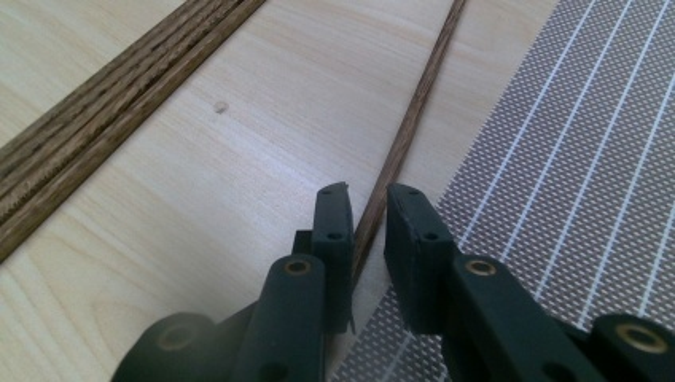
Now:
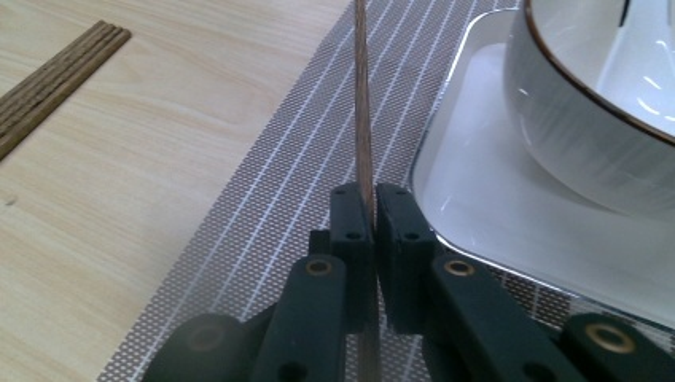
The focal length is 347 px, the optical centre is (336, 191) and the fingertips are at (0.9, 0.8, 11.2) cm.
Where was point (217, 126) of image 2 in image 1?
[458, 50]
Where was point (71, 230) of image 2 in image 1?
[295, 151]
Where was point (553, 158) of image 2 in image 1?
out of view
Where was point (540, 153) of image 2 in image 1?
out of view
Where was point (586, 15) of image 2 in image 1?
out of view
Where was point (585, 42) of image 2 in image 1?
out of view
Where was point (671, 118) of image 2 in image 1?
out of view
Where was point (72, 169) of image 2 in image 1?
[285, 80]
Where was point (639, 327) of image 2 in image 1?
out of view
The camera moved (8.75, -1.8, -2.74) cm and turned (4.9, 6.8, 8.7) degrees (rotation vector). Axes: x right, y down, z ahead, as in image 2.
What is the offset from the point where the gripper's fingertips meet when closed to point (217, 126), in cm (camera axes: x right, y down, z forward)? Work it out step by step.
Same point in image 1: (458, 50)
Lens distortion: small
Without the rotation = (458, 50) rotated by (-4.9, -6.8, -8.7) degrees = (392, 74)
Disparity in x = 392 - 217 = 175 px
Pixels from centre = 392 - 336 = 56 px
Depth = (focal length × move right - pixels from centre × move ahead) / disparity = (347 × 8.75 - 56 × (-2.74)) / 175 = (3036.25 - (-153.44)) / 175 = 3189.69 / 175 = 18.2 cm
Right of the camera = (x - centre x) × depth / focal length = (217 - 336) × 18.2 / 347 = -6.2 cm
Down from the camera = (y - centre y) × depth / focal length = (126 - 191) × 18.2 / 347 = -3.4 cm
Offset = (right, down, depth) - fingertips = (-6.2, -3.4, 18.2) - (0.9, 0.8, 11.2) = (-7.1, -4.2, 7.0) cm
Would closing now pinch that exact spot? no
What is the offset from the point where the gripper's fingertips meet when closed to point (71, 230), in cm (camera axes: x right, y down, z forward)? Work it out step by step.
Same point in image 1: (295, 151)
Lens distortion: small
Without the rotation = (295, 151) rotated by (-4.9, -6.8, -8.7) degrees = (249, 190)
Disparity in x = 249 - 71 = 178 px
Pixels from centre = 249 - 336 = -87 px
Depth = (focal length × move right - pixels from centre × move ahead) / disparity = (347 × 8.75 - (-87) × (-2.74)) / 178 = (3036.25 - 238.38) / 178 = 2797.87 / 178 = 15.7 cm
Right of the camera = (x - centre x) × depth / focal length = (71 - 336) × 15.7 / 347 = -12.0 cm
Down from the camera = (y - centre y) × depth / focal length = (230 - 191) × 15.7 / 347 = 1.8 cm
Offset = (right, down, depth) - fingertips = (-12.0, 1.8, 15.7) - (0.9, 0.8, 11.2) = (-12.9, 1.0, 4.5) cm
Would closing now pinch that exact spot? no
